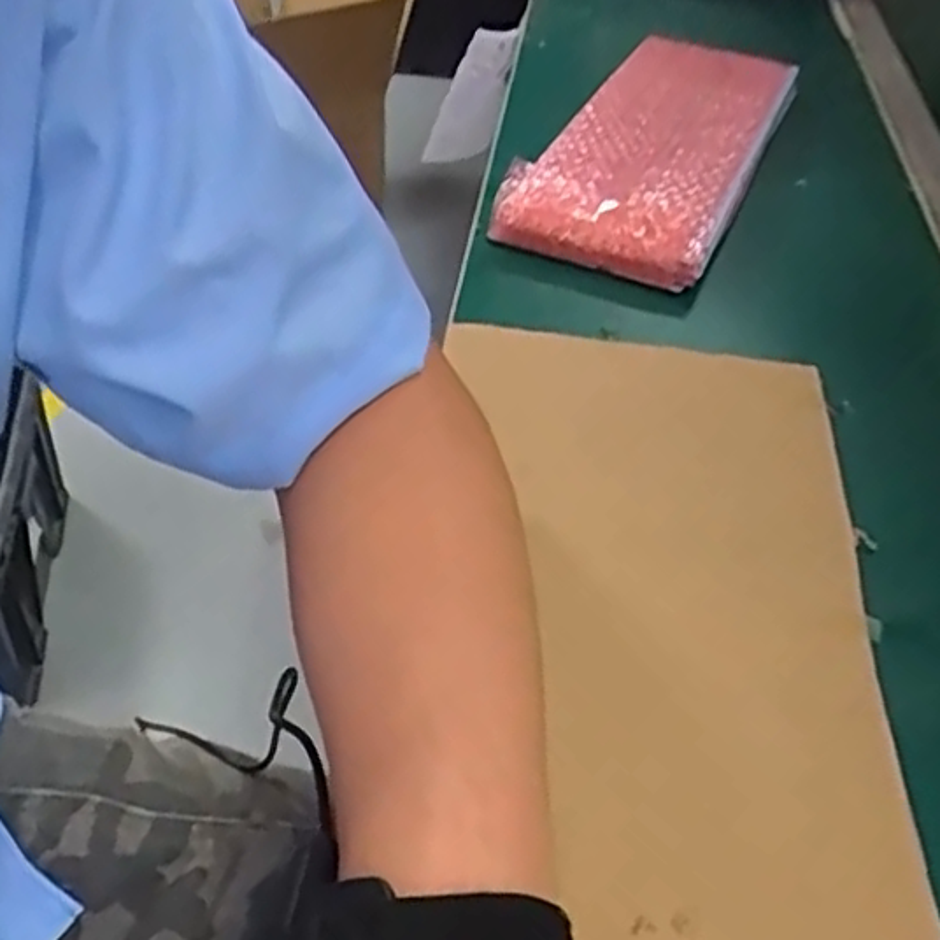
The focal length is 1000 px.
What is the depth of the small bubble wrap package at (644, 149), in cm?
70.0
